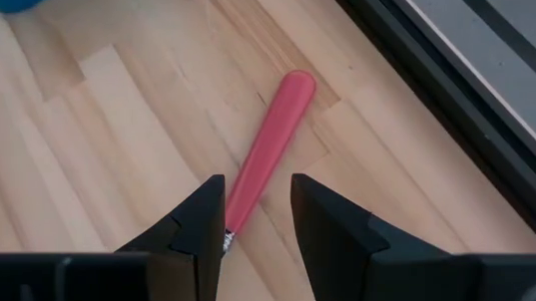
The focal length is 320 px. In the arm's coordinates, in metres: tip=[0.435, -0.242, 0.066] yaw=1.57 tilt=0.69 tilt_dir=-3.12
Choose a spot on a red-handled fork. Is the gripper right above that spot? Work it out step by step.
Red-handled fork: at (269, 152)
Spot straight below the gripper: (255, 203)
Offset right in the image ≈ 0.008 m
Offset up in the image ≈ 0.025 m
Image right, in the arm's axes = (cos(yaw), sin(yaw)) = (cos(1.57), sin(1.57)) = (0.001, 1.000)
Image up, in the arm's axes = (-sin(yaw), cos(yaw)) = (-1.000, 0.001)
Move = offset right × image right + offset up × image up = 0.008 × (0.001, 1.000) + 0.025 × (-1.000, 0.001) = (-0.025, 0.008) m
Target = tip + move = (0.435, -0.242) + (-0.025, 0.008) = (0.410, -0.234) m
Length of the move = √((-0.025)² + 0.008²) = 0.026 m
Lined up (within 0.02 m)? 0.026 ≥ 0.02, so no
